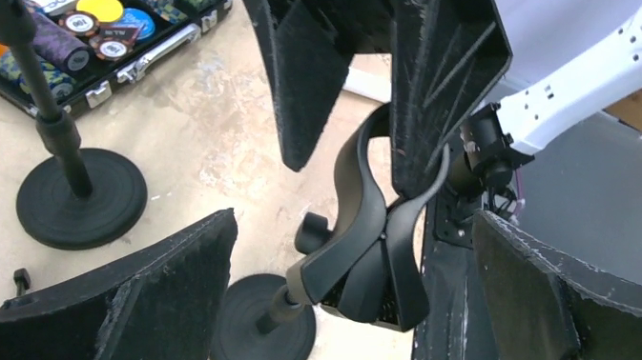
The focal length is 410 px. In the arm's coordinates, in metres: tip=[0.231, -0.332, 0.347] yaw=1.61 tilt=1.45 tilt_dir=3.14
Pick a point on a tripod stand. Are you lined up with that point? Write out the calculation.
Tripod stand: at (81, 202)
Where the gripper would land, going straight down: (345, 228)
Gap right in the picture ≈ -0.187 m
Gap up in the picture ≈ 0.123 m
Picture right, in the arm's axes = (cos(yaw), sin(yaw)) = (cos(1.61), sin(1.61)) = (-0.039, 0.999)
Picture up, in the arm's axes = (-sin(yaw), cos(yaw)) = (-0.999, -0.039)
Move = gap right × picture right + gap up × picture up = -0.187 × (-0.039, 0.999) + 0.123 × (-0.999, -0.039) = (-0.116, -0.192) m
Goal = tip + move = (0.231, -0.332) + (-0.116, -0.192) = (0.115, -0.524) m
Distance to move = √((-0.116)² + (-0.192)²) = 0.224 m
Lined up (within 0.02 m)? 0.224 ≥ 0.02, so no
